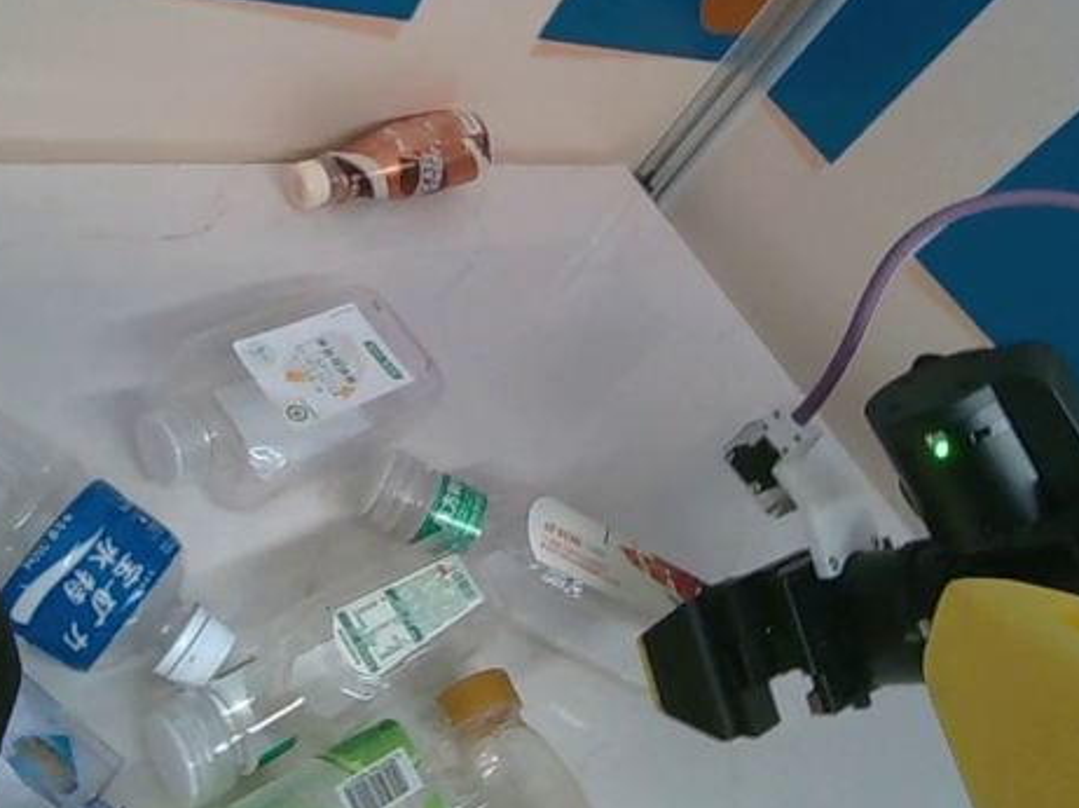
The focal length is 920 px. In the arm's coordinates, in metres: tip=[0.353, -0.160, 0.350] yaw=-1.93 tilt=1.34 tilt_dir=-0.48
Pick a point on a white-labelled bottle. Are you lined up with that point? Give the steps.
White-labelled bottle: at (300, 385)
Spot straight below the gripper: below the image
Offset right in the image ≈ 0.045 m
Offset up in the image ≈ 0.280 m
Image right, in the arm's axes = (cos(yaw), sin(yaw)) = (cos(-1.93), sin(-1.93)) = (-0.352, -0.936)
Image up, in the arm's axes = (-sin(yaw), cos(yaw)) = (0.936, -0.352)
Move = offset right × image right + offset up × image up = 0.045 × (-0.352, -0.936) + 0.280 × (0.936, -0.352) = (0.246, -0.141) m
Goal = tip + move = (0.353, -0.160) + (0.246, -0.141) = (0.599, -0.301) m
Distance to move = √(0.246² + (-0.141)²) = 0.284 m
Lined up (within 0.02 m)? 0.284 ≥ 0.02, so no
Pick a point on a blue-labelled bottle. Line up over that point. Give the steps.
Blue-labelled bottle: at (90, 572)
Spot straight below the gripper: below the image
Offset right in the image ≈ -0.026 m
Offset up in the image ≈ 0.148 m
Image right, in the arm's axes = (cos(yaw), sin(yaw)) = (cos(-1.93), sin(-1.93)) = (-0.352, -0.936)
Image up, in the arm's axes = (-sin(yaw), cos(yaw)) = (0.936, -0.352)
Move = offset right × image right + offset up × image up = -0.026 × (-0.352, -0.936) + 0.148 × (0.936, -0.352) = (0.148, -0.028) m
Goal = tip + move = (0.353, -0.160) + (0.148, -0.028) = (0.501, -0.188) m
Distance to move = √(0.148² + (-0.028)²) = 0.151 m
Lined up already (within 0.02 m)? 0.151 ≥ 0.02, so no
